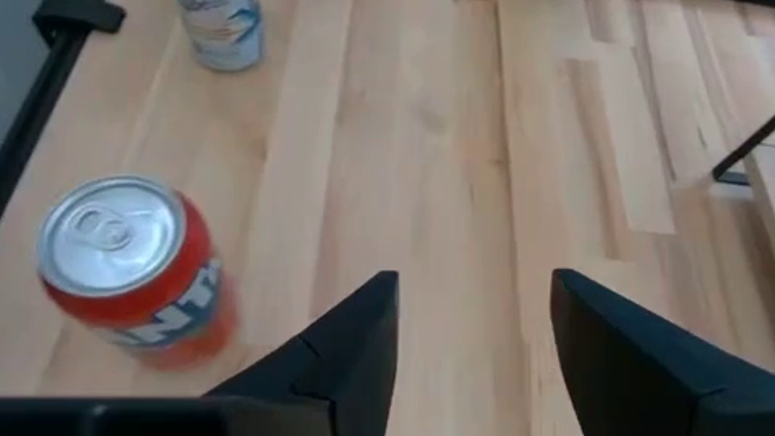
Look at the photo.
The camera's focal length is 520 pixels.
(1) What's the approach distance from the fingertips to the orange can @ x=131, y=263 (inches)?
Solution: Approximately 3.4 inches
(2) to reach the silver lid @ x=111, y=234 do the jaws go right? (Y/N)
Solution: N
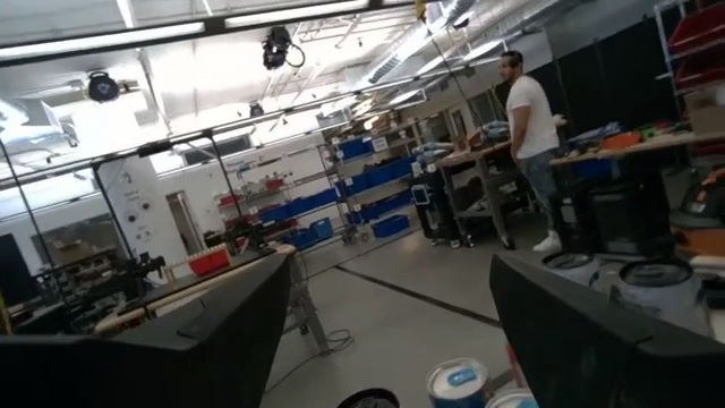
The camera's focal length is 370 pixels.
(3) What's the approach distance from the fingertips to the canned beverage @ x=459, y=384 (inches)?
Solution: Approximately 5.3 inches
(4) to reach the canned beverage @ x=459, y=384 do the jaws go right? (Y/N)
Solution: Y
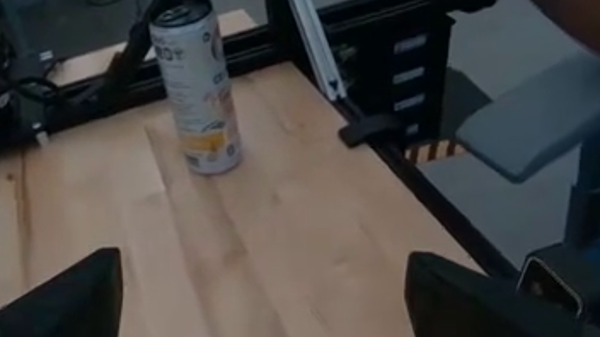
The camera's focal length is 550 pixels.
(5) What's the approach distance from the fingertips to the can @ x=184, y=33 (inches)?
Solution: Approximately 14.0 inches
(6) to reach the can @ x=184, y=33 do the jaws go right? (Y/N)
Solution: N
